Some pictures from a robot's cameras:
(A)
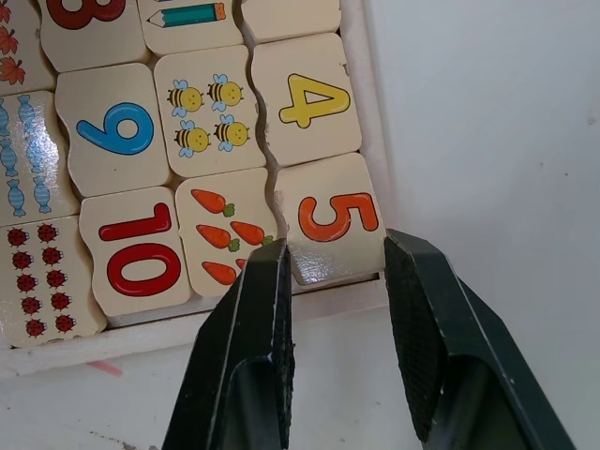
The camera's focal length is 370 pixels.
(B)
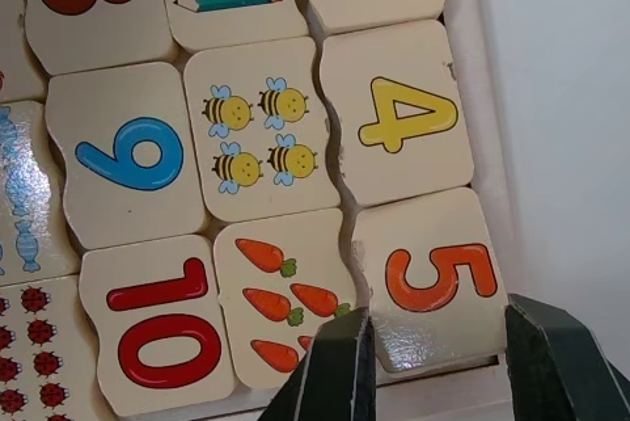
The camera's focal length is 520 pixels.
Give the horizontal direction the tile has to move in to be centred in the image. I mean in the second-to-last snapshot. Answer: Right
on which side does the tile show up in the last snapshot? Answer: Left
